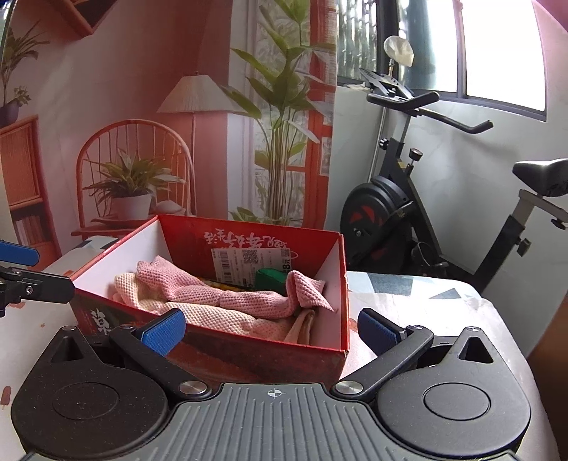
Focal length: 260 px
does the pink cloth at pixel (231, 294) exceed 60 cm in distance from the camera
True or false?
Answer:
False.
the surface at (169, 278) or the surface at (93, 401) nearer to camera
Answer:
The surface at (93, 401).
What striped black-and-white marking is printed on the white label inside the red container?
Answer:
Barcode
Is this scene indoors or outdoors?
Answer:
Indoors
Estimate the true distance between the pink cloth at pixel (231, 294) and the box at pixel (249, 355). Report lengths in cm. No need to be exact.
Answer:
Approx. 13 cm.
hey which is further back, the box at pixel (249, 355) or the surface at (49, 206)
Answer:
The surface at (49, 206).
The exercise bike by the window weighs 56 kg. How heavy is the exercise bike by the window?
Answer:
The exercise bike weighs 56 kg.
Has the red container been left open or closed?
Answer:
Open at the top
